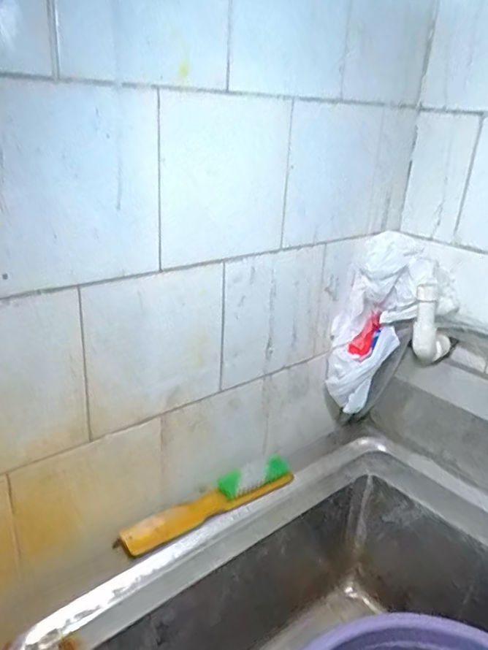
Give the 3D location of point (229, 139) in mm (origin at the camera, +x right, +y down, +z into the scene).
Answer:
(-14, -171, 474)

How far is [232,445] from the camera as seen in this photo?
1.946 feet

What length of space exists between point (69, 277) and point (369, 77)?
0.40m

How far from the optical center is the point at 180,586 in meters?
0.49

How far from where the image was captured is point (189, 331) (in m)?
0.52

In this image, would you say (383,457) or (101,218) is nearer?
(101,218)

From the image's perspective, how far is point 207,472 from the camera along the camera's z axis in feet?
1.89

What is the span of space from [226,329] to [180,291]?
0.08 meters

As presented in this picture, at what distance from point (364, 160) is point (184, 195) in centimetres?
25.1

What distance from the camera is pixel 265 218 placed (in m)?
0.53

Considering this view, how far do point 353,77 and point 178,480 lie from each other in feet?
1.55

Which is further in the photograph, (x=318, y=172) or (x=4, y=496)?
(x=318, y=172)

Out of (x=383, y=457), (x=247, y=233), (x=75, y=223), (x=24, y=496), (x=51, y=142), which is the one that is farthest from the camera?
(x=383, y=457)

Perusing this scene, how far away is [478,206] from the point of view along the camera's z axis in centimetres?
61.1

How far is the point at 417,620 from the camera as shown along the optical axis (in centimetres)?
53.5

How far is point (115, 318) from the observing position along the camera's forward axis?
0.46m

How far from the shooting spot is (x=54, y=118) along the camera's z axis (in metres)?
0.36

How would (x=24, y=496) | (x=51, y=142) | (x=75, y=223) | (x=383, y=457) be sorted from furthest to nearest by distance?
1. (x=383, y=457)
2. (x=24, y=496)
3. (x=75, y=223)
4. (x=51, y=142)

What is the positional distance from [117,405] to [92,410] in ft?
0.09

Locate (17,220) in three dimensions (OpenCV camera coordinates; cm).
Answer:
(-16.7, -7.7, 37.9)

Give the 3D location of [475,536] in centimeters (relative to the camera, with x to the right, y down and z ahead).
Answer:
(25.6, 23.4, 56.8)

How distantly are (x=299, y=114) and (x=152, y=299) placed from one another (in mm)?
235

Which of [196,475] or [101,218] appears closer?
[101,218]
